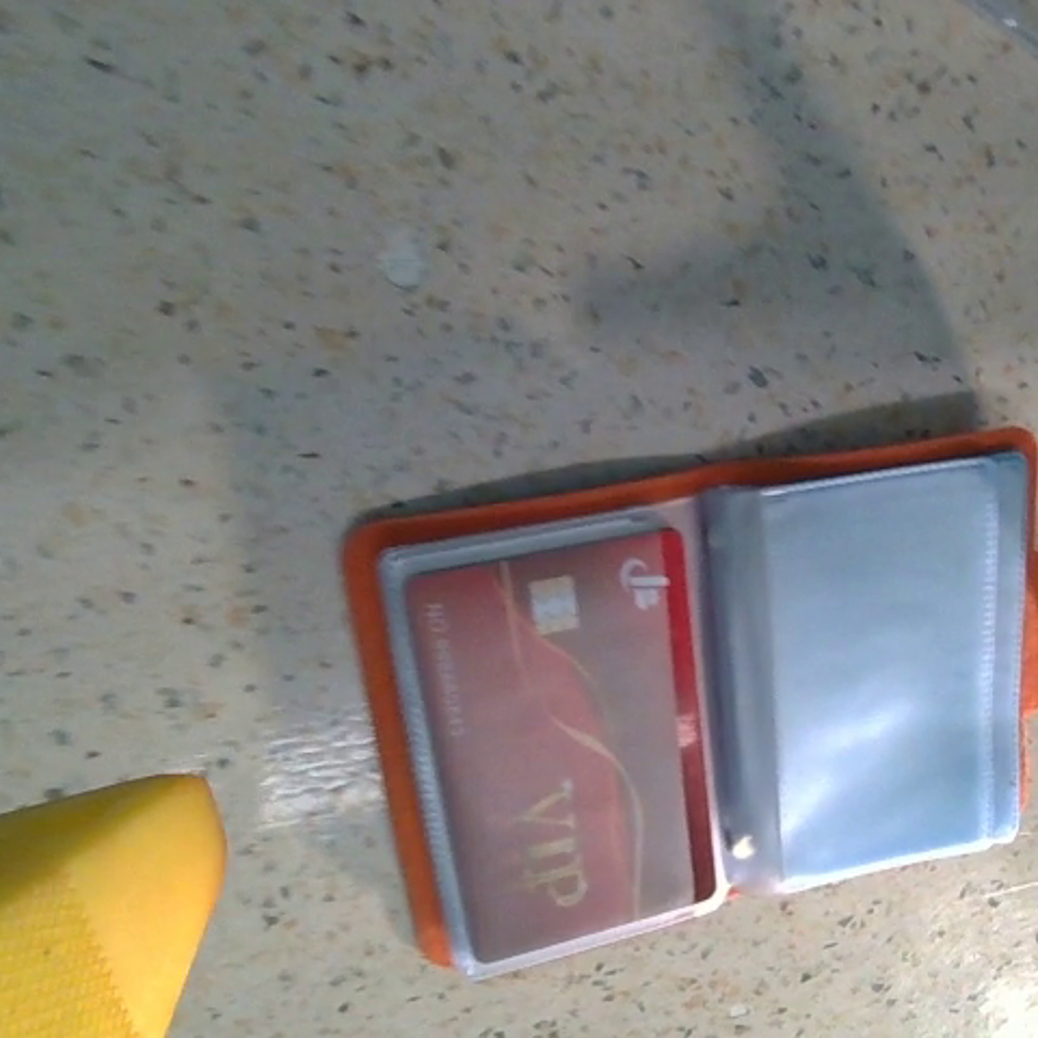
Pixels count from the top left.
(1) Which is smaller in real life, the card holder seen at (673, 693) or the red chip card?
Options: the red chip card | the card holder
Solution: the red chip card
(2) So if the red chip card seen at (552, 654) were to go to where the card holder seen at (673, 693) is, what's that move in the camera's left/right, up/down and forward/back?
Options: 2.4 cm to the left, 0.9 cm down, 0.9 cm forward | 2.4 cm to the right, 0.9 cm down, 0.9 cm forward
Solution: 2.4 cm to the right, 0.9 cm down, 0.9 cm forward
